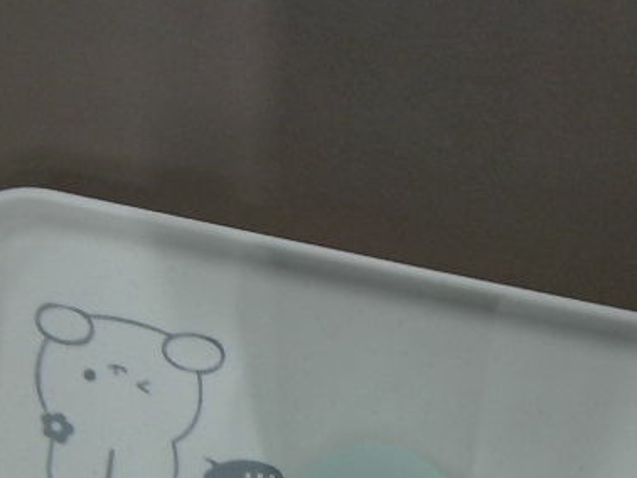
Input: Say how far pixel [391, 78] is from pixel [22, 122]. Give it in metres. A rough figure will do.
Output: 0.12
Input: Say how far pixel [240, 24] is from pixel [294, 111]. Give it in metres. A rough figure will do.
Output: 0.03
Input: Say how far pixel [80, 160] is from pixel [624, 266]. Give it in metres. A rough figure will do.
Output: 0.18
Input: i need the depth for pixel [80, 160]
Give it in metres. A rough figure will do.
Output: 0.27
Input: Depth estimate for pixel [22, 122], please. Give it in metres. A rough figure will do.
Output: 0.27
